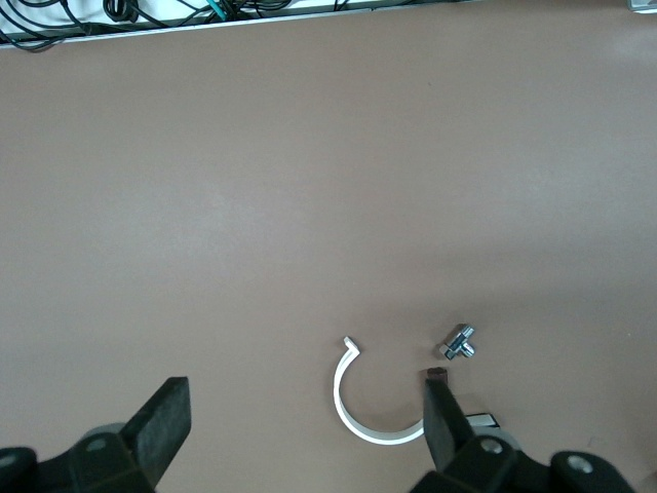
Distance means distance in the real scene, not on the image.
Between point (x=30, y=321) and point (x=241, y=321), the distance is 33.6 centimetres.
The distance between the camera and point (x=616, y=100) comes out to 59.0 centimetres.
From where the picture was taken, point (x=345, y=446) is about 61.8 centimetres away.
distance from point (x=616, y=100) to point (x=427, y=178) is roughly 30.5 centimetres
